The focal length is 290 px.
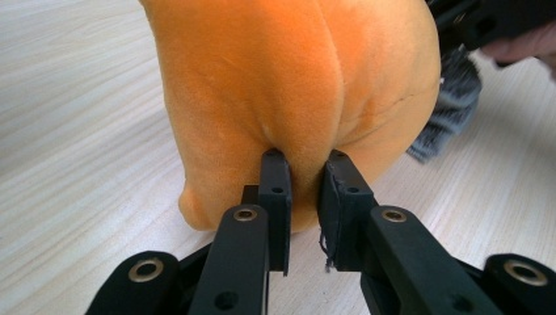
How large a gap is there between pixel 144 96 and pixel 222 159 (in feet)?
0.439

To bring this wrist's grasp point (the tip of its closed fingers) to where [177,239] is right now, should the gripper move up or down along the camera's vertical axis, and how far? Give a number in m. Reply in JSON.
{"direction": "down", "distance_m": 0.034}

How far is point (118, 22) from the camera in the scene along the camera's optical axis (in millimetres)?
249

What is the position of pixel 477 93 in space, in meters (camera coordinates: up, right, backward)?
(0.040, 0.125, -0.177)

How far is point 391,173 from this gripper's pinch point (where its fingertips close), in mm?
96

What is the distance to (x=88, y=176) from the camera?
15.8cm

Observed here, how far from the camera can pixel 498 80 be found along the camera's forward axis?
265 millimetres

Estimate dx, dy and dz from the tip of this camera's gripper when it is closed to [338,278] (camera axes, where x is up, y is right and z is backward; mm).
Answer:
(-53, 21, -28)

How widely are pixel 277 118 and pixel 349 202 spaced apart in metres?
0.033

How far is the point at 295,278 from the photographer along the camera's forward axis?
0.139m

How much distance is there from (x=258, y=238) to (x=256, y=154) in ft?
0.132

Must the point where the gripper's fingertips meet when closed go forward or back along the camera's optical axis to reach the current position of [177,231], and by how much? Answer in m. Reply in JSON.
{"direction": "forward", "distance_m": 0.032}

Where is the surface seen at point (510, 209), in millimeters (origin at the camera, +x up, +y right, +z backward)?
(-33, 148, -179)

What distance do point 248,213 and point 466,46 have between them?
0.146 metres

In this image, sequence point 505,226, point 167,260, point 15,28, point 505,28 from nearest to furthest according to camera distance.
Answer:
point 167,260
point 505,28
point 505,226
point 15,28

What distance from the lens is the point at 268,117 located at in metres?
0.089

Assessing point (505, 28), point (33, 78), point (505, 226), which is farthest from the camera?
point (33, 78)

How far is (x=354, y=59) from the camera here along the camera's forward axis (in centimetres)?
10.1

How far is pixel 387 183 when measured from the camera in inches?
7.09

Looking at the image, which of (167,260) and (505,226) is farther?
(505,226)

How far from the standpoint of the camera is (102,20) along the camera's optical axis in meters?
0.248

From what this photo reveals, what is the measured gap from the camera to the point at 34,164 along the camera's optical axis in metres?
0.158

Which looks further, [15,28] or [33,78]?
[15,28]

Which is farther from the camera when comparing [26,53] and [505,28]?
[26,53]

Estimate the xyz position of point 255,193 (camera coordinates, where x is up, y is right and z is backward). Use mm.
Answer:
(-11, -7, -89)

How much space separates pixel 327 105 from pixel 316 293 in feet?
0.315

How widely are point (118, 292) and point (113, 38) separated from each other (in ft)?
0.806
